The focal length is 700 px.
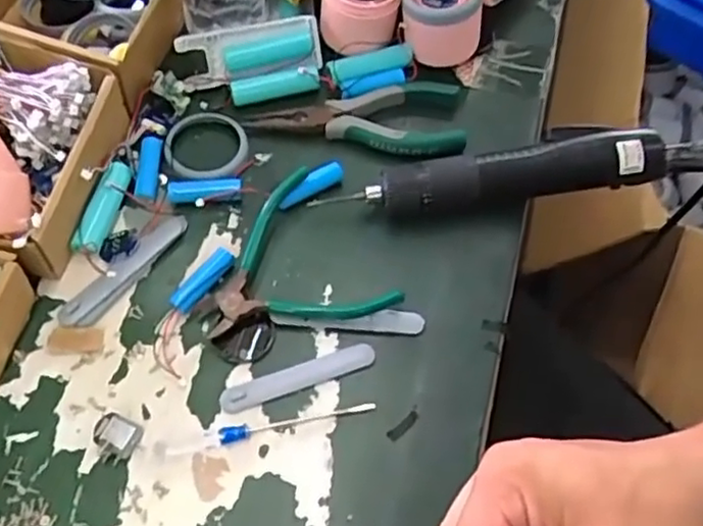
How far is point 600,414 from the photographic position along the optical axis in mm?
652

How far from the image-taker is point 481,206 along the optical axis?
46.7 cm

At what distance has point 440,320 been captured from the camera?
1.447ft

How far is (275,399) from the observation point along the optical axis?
1.356 feet

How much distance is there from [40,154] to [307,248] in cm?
18.1

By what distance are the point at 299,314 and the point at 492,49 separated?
28.0 cm

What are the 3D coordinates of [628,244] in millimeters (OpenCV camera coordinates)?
(253, -17, 635)

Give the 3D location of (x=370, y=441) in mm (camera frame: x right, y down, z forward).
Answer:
(11, 104, 406)

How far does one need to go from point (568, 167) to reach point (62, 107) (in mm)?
333

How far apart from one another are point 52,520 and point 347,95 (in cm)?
34.4

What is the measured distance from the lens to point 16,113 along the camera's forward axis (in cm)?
44.0

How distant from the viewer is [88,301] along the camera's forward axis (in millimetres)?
433

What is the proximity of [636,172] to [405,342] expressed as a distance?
19.5cm

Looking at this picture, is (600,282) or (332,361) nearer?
(332,361)

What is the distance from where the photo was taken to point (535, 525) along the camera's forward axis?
294mm

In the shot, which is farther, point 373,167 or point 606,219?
point 606,219

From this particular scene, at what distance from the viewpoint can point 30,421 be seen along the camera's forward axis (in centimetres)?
40.3

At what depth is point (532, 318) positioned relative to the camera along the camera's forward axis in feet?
2.278

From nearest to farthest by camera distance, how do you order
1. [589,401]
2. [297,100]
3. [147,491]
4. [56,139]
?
[147,491], [56,139], [297,100], [589,401]

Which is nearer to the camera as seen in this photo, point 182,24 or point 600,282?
point 182,24

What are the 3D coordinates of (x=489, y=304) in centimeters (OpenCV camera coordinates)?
(8.9, 2.7, 44.7)

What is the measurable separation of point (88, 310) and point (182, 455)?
4.38 inches

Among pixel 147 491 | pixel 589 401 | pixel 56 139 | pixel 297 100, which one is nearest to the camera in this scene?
pixel 147 491
